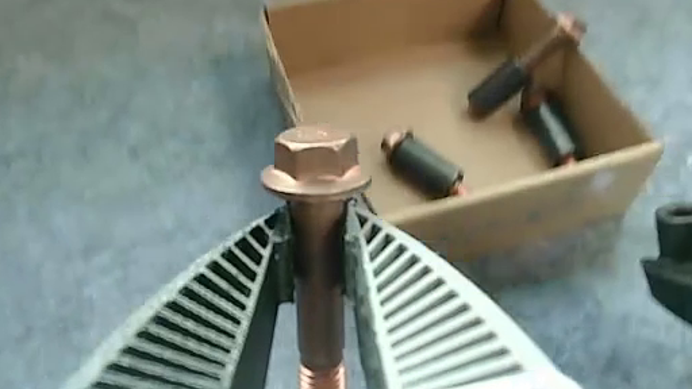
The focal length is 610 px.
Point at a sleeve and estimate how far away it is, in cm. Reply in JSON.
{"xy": [684, 226], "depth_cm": 20.6}
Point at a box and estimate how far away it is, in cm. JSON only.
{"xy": [542, 193], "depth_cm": 25.2}
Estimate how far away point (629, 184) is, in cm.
27.3
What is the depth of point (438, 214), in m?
0.241
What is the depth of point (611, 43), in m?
0.381
